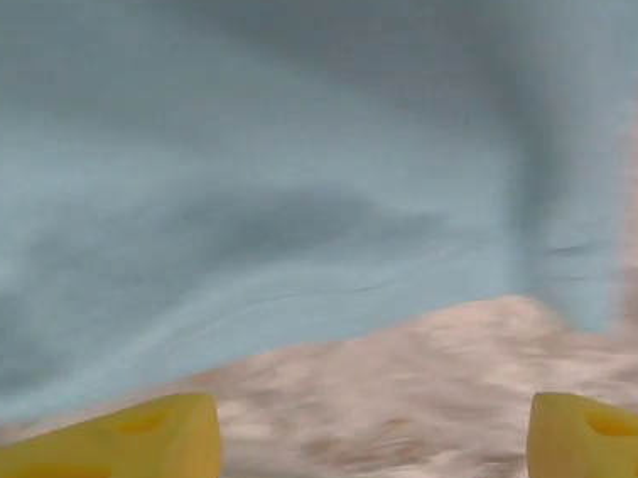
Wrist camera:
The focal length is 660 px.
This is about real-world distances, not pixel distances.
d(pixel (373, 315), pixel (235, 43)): 8cm
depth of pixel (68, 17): 12cm
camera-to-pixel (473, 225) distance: 16cm
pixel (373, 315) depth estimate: 17cm
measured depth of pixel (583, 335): 18cm
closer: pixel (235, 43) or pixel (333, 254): Pixel (235, 43)
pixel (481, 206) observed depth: 15cm
